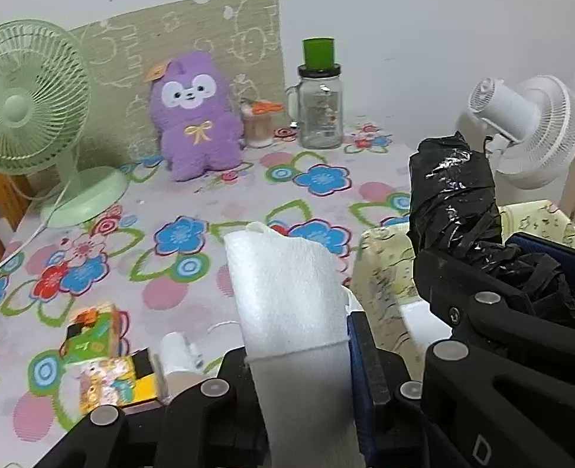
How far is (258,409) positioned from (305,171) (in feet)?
1.619

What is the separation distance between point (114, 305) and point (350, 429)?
0.314m

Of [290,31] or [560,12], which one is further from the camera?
[560,12]

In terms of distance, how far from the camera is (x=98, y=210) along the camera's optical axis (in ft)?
1.694

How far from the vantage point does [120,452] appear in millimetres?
61

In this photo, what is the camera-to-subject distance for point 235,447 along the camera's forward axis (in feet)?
0.222

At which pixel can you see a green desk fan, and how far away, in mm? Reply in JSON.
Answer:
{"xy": [22, 114], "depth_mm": 349}

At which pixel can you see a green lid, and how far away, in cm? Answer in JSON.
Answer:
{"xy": [318, 54], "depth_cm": 52.2}

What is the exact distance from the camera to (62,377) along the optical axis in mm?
286

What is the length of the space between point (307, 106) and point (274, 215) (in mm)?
219

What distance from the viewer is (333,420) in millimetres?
85

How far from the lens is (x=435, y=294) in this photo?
108 millimetres

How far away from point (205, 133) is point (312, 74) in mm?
193

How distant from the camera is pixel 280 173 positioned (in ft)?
1.810

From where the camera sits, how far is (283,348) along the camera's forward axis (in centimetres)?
8.0

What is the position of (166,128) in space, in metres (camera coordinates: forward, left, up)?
(0.547, 0.196, 0.167)

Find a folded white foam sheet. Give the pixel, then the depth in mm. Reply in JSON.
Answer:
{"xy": [288, 297], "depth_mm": 86}

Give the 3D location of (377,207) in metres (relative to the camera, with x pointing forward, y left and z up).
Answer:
(0.456, -0.116, 0.033)

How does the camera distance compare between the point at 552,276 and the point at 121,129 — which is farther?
the point at 121,129

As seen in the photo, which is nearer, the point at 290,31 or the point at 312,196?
the point at 312,196
